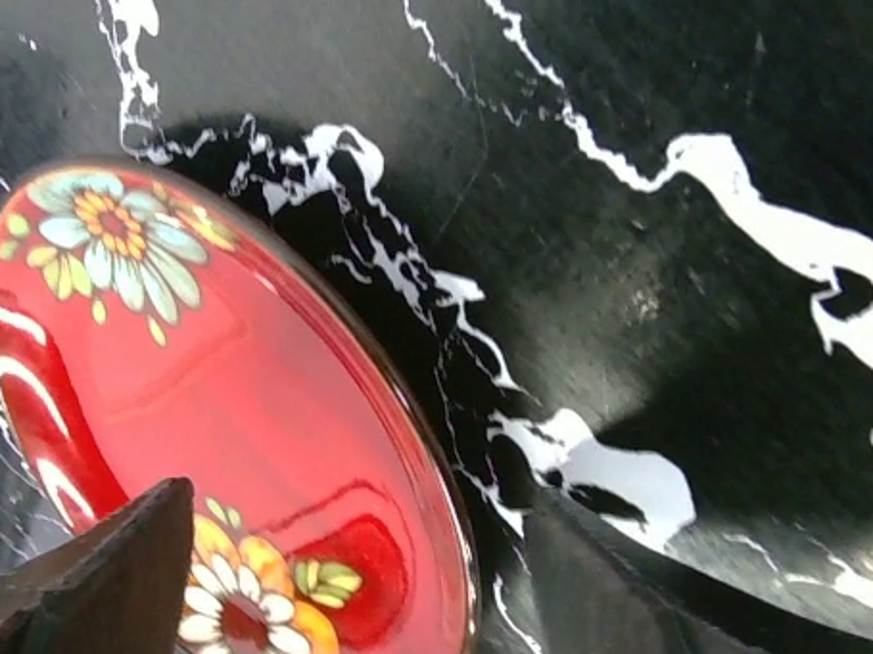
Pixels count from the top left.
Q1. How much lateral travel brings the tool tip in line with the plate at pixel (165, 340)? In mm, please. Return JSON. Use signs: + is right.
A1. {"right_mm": -46}

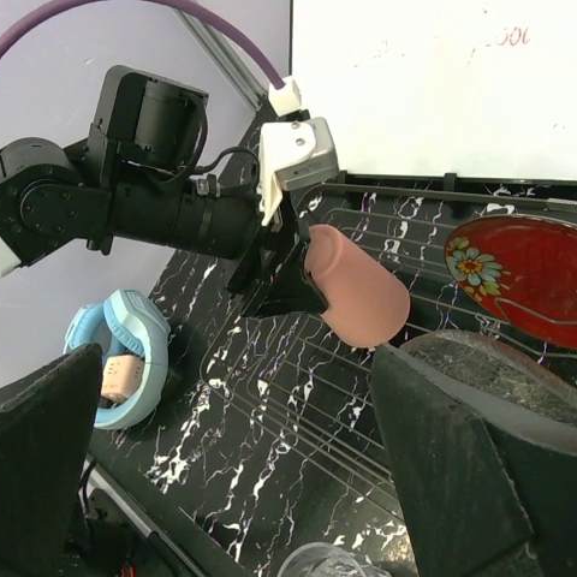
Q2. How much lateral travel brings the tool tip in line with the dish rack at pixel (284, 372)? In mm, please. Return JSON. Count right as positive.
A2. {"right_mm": 60}

